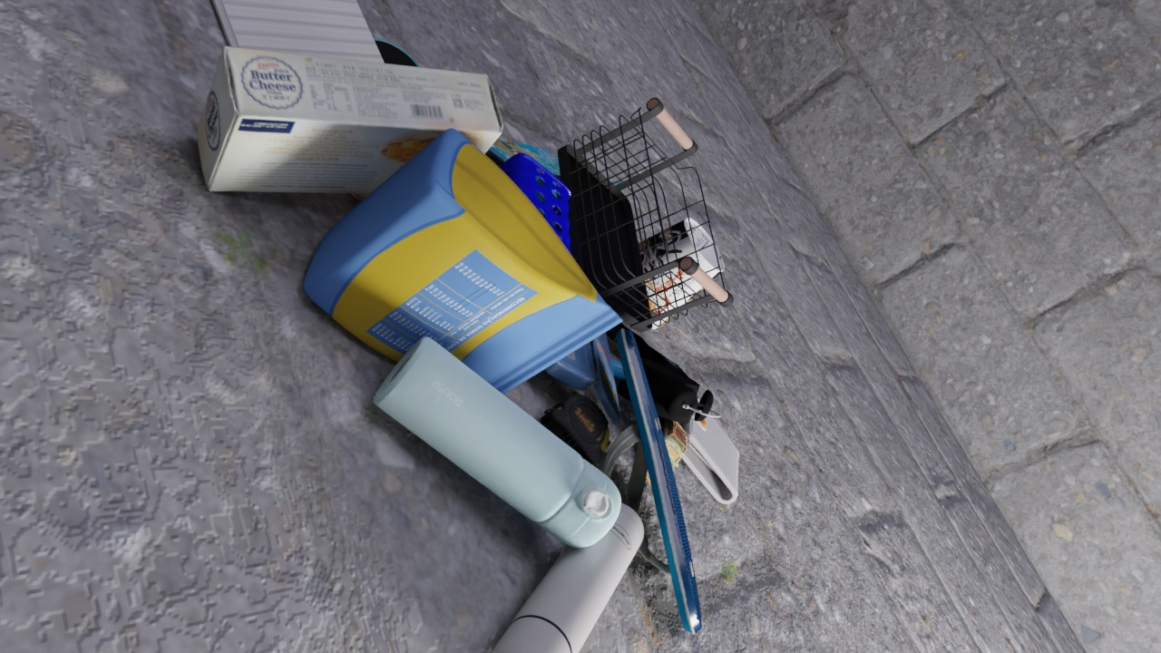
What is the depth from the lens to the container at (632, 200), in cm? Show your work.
Edges: (623, 117), (670, 321)
Actual span across the view ≈ 25.0 cm
Span in pixels = sqrt((670 - 623)^2 + (321 - 117)^2) = 209 px
Focal length ≈ 830 px
Distance = focal length * actual span / span in pixels = 830 * 25.0 / 209 = 99.3 cm
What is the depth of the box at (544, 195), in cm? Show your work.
Edges: (490, 149), (571, 245)
Actual span across the view ≈ 16.3 cm
Span in pixels = sqrt((571 - 490)^2 + (245 - 149)^2) = 126 px
Distance = focal length * actual span / span in pixels = 830 * 16.3 / 126 = 107.4 cm
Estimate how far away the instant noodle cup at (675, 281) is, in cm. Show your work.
Edges: (689, 216), (653, 329)
Actual span across the view ≈ 15.8 cm
Span in pixels = sqrt((689 - 653)^2 + (329 - 216)^2) = 119 px
Distance = focal length * actual span / span in pixels = 830 * 15.8 / 119 = 110.2 cm
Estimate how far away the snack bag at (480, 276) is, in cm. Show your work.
Edges: (372, 191), (533, 377)
Actual span across the view ≈ 19.9 cm
Span in pixels = sqrt((533 - 372)^2 + (377 - 191)^2) = 246 px
Distance = focal length * actual span / span in pixels = 830 * 19.9 / 246 = 67.1 cm
